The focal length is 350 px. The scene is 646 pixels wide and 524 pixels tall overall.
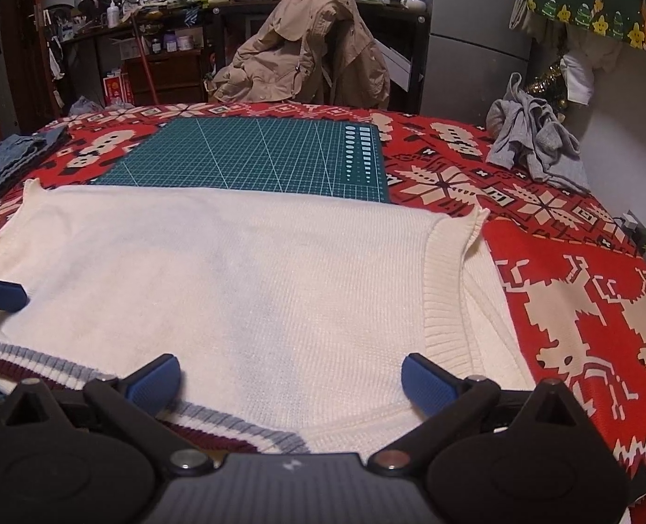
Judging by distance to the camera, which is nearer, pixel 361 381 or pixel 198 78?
pixel 361 381

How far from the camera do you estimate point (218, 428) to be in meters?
0.124

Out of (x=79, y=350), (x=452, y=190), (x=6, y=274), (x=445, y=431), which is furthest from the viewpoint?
(x=452, y=190)

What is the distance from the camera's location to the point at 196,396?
0.454 feet

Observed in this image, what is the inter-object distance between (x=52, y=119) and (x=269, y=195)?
2.377 metres

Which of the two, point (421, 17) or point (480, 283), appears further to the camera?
point (421, 17)

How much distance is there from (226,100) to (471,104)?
113.1 centimetres

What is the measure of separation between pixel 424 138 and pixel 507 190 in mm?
147

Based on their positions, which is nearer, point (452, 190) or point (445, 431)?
point (445, 431)

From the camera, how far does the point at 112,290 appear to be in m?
0.180

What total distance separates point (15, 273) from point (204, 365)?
0.179 m

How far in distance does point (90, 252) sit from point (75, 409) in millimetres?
173

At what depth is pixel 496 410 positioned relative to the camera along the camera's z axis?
0.081 metres

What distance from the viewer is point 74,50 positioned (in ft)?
5.594

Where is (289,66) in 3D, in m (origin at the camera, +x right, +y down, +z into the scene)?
(-0.093, -0.613, 0.959)

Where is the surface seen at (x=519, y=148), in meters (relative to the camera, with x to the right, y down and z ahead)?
(0.259, -0.148, 0.384)

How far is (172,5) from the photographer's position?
4.368 ft

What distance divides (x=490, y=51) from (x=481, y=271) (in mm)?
1559

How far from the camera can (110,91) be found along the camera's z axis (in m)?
1.726

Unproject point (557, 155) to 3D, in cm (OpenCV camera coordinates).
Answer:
(31.8, -14.3, 37.1)

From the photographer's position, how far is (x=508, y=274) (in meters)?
0.234

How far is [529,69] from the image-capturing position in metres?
1.237

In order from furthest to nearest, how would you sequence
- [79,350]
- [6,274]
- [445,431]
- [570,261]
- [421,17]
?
[421,17], [570,261], [6,274], [79,350], [445,431]
